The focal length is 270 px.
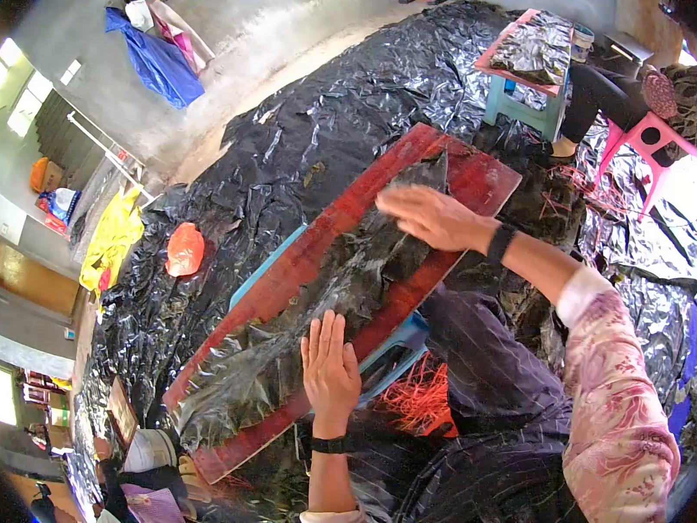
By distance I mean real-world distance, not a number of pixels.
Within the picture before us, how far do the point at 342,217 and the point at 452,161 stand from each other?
23.5cm

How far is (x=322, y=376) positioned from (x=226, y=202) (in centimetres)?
118.7

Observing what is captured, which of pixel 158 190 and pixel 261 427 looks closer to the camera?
pixel 261 427

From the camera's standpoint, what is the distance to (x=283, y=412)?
386mm

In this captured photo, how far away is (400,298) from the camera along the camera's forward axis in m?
0.40

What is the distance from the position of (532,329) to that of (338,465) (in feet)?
2.28

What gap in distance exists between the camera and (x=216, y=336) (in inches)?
19.13

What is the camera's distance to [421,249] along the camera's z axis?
0.41m

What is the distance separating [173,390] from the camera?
1.543 ft

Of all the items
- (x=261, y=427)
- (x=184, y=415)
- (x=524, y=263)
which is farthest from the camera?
(x=184, y=415)

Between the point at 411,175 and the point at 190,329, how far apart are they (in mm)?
1144

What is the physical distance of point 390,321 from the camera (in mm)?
395

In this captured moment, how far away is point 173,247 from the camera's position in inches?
44.18

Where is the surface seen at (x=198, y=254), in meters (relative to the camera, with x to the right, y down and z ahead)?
(-0.728, -0.031, 1.156)

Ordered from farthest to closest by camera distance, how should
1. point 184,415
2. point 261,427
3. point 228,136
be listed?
point 228,136 > point 184,415 > point 261,427

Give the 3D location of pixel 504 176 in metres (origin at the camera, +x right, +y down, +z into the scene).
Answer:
(0.283, -0.154, 0.411)

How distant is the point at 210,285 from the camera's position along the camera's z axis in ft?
3.62

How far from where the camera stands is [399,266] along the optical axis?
414mm

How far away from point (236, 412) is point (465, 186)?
58.5cm

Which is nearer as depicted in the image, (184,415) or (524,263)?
(524,263)

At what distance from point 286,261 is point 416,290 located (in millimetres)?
239

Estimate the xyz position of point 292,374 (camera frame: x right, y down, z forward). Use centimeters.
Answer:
(-9.2, 18.4, 40.3)

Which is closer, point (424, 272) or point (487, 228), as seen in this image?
point (487, 228)
